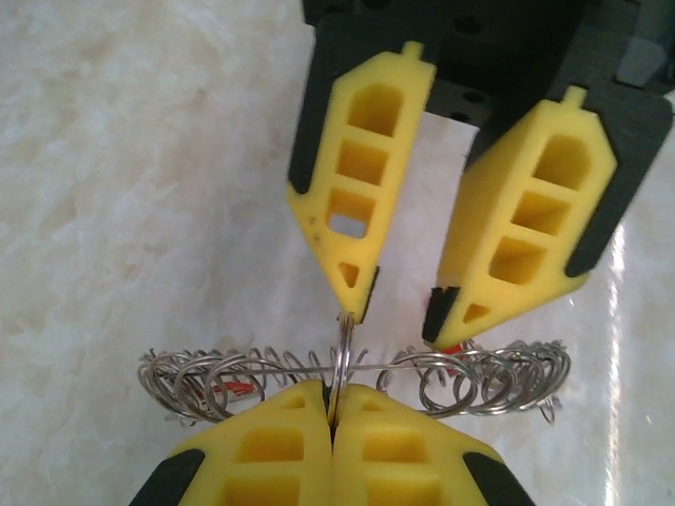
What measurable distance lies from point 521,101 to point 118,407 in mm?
295

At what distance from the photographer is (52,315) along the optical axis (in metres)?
0.310

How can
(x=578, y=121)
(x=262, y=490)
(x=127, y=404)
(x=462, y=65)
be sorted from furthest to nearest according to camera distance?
(x=127, y=404), (x=462, y=65), (x=578, y=121), (x=262, y=490)

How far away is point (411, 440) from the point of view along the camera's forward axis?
7.2cm

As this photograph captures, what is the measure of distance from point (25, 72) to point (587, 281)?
1.657 feet

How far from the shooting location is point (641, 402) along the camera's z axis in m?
0.216

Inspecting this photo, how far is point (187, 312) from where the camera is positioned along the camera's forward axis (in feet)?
0.941

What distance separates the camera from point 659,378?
0.712 feet

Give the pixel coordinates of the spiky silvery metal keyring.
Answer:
(200,374)

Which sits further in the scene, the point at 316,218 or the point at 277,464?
the point at 316,218

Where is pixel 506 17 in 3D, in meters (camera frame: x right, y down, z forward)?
(0.039, -0.053, 0.091)

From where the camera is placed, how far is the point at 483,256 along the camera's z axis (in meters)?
0.093

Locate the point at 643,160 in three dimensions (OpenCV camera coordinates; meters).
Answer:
(0.064, -0.020, 0.084)

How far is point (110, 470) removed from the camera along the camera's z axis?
0.877 feet

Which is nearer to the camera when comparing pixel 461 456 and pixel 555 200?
pixel 461 456

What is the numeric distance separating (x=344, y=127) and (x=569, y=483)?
0.226m

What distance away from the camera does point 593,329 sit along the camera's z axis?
23.0 cm

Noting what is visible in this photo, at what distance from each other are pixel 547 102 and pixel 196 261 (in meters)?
0.257
